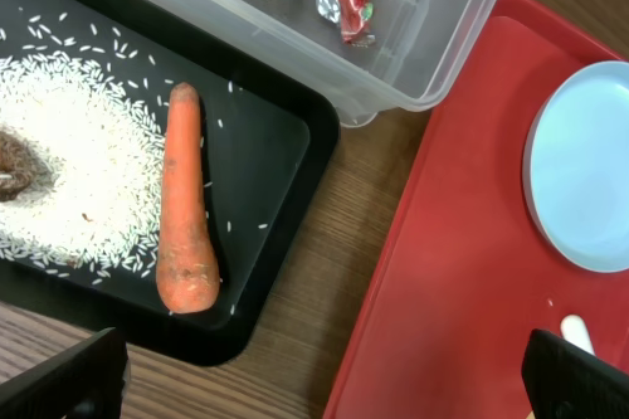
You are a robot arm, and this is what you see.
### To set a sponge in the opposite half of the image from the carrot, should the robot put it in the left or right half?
right

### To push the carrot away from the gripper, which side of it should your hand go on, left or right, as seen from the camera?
right

